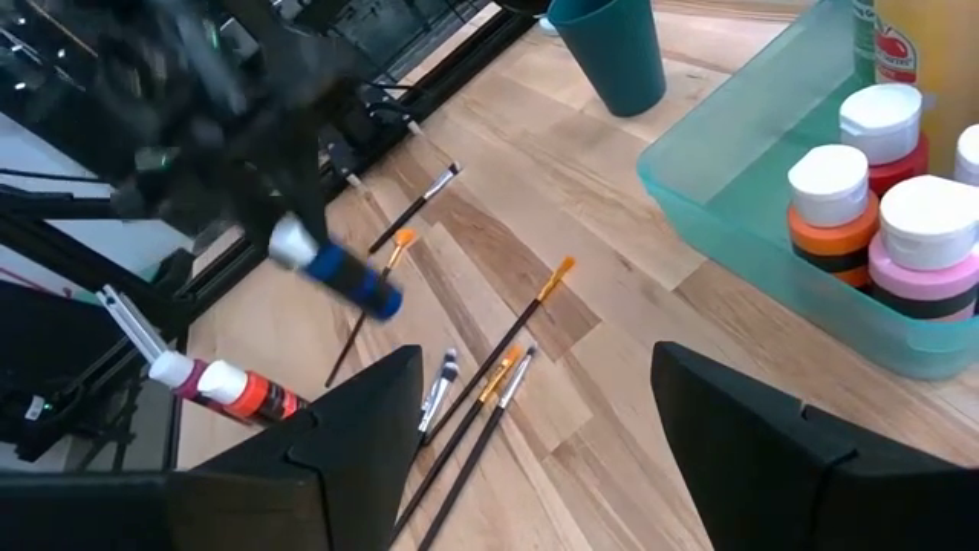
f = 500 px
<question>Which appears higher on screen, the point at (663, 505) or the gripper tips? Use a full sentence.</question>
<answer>The gripper tips are higher in the picture.</answer>
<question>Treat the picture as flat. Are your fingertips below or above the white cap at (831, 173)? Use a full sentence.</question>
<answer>The fingertips appear below the white cap at (831, 173) in the picture.</answer>
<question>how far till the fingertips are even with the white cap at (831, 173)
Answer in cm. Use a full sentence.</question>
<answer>The fingertips would draw level with the white cap at (831, 173) after a forward move of 10 cm.</answer>
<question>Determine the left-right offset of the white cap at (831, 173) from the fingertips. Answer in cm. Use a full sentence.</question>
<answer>Measured sideways from the fingers, the position of the white cap at (831, 173) is 12 cm to the right.</answer>
